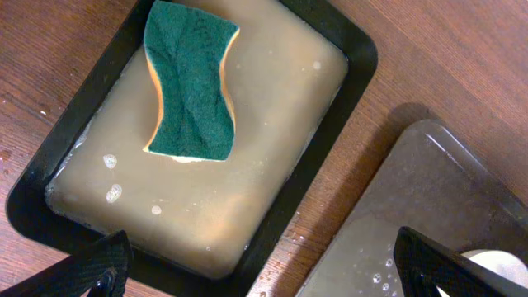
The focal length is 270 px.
Suppose the picture is rotated 270 degrees counterclockwise. Is the small black tray at 43,226 then in the bottom or top half?
=> Top
Which image half, left or right, should the arm drop a lid in so it shares a side with the part of the small black tray at 43,226?
=> Left
